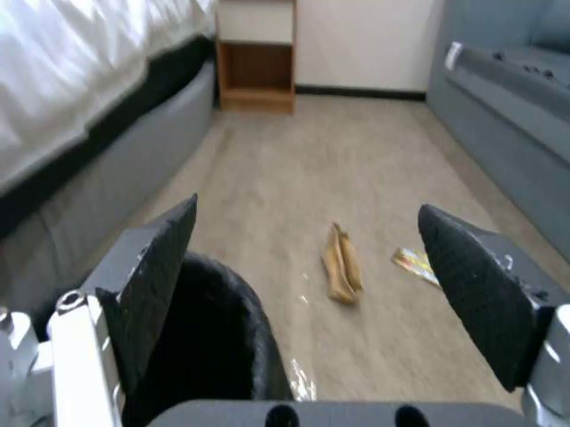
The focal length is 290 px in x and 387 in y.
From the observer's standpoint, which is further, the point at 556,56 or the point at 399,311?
the point at 556,56

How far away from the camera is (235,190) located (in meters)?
1.016

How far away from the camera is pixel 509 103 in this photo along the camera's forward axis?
101.1 centimetres

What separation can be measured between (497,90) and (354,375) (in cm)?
101.8

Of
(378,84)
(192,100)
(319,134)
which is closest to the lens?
(192,100)

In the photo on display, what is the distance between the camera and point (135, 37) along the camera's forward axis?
28.66 inches

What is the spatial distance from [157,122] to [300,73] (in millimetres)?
1096

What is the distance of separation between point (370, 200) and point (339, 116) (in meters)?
0.689

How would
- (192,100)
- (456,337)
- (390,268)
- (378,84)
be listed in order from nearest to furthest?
(456,337)
(390,268)
(192,100)
(378,84)

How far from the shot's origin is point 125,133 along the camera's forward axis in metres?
0.825

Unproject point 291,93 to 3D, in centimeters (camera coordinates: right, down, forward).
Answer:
(3.4, -48.1, 157.3)

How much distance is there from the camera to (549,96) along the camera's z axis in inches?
33.69

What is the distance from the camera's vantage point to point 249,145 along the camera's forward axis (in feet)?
4.223

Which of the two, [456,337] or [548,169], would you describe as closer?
[456,337]

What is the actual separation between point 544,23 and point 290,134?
4.225ft

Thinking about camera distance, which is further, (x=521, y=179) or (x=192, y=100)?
(x=192, y=100)

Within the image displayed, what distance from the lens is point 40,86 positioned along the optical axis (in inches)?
18.68

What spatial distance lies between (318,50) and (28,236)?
1.584 metres

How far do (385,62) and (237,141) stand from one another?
1.044 metres

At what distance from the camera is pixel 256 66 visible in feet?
5.866

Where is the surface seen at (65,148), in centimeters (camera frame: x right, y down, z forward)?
(-44.4, -9.6, 58.2)

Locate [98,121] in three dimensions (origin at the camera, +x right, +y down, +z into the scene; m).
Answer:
(-0.443, -0.162, 0.685)

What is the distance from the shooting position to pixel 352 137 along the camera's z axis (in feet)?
4.589
